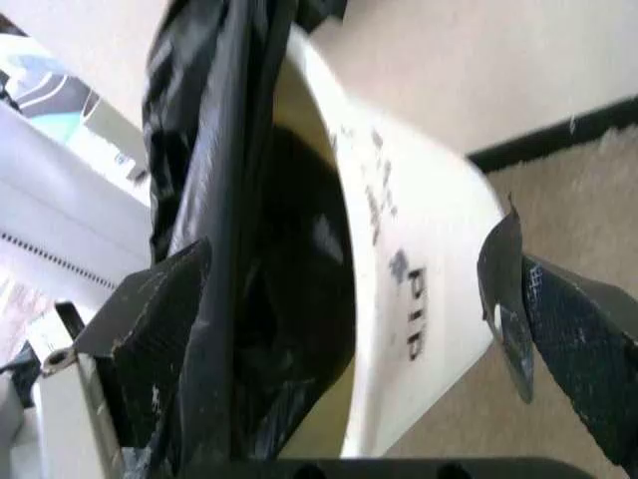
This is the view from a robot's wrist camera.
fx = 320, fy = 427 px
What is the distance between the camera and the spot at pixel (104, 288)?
4.0 ft.

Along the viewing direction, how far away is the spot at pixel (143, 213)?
4.2 ft.

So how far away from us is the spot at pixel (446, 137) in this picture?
2.0 ft.

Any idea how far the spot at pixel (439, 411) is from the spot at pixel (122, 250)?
3.9 ft.

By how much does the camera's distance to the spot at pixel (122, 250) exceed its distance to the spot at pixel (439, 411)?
2.2 ft.

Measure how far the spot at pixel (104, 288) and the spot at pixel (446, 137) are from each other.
4.0 ft.

